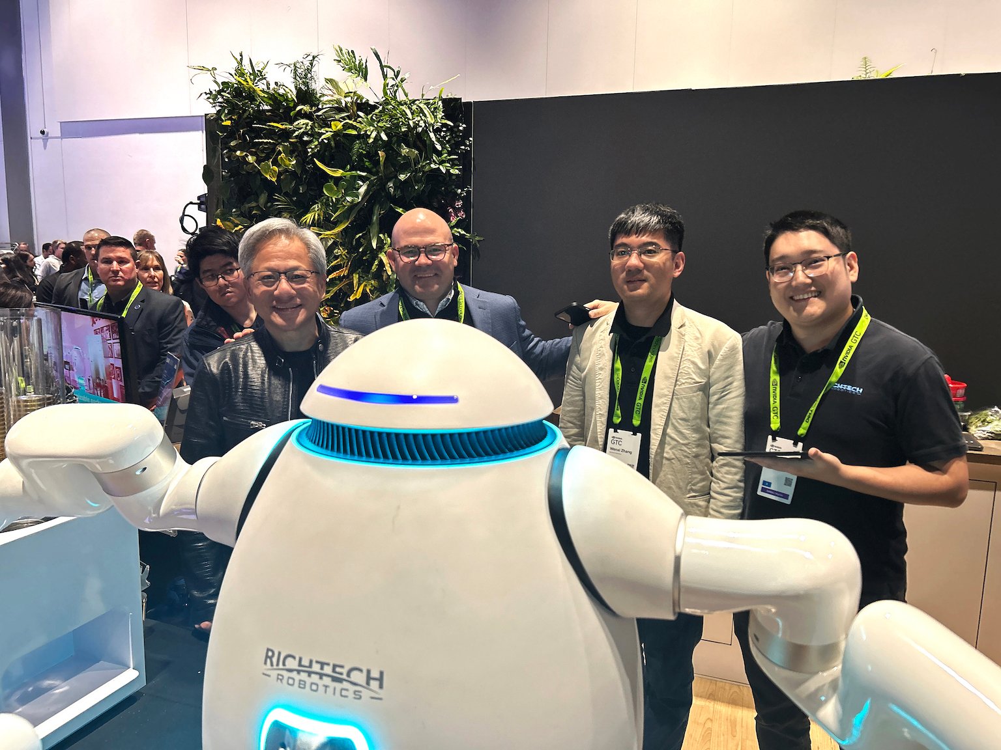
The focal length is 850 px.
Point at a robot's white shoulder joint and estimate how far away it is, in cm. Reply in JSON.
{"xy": [616, 533], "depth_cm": 85.1}
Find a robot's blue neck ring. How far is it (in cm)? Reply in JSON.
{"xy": [425, 443], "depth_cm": 84.8}
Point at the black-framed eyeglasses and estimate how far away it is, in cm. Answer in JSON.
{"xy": [805, 265], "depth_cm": 160.0}
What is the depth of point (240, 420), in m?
1.47
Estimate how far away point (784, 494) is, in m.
1.66
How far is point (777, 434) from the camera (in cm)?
170.3
